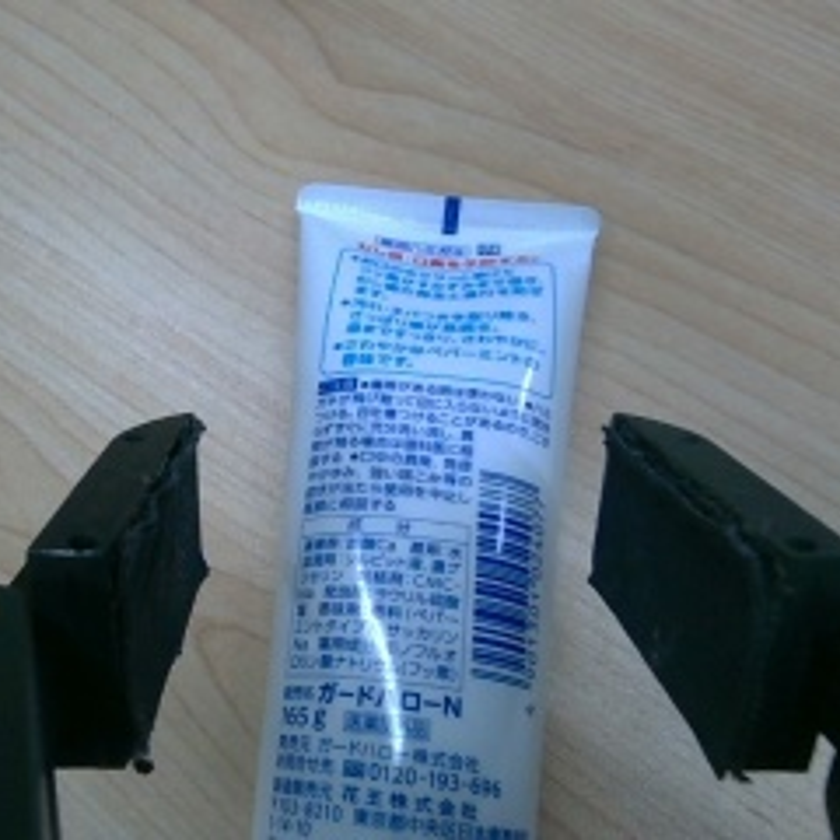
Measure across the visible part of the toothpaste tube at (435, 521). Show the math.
Physical size ≈ 4.7 cm
Endpoints: (290, 511), (555, 531)
Size in pixels = √((555 - 290)² + (531 - 511)²) = 266 px
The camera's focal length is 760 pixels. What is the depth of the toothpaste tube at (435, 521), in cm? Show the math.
Distance = focal length × physical size / size in pixels = 760 × 4.7 / 266 = 13.4 cm
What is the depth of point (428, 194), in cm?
15.8
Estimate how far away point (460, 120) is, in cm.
17.2
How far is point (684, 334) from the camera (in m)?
0.15
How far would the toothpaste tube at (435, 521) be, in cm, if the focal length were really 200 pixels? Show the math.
Distance = focal length × physical size / size in pixels = 200 × 4.7 / 266 = 3.5 cm
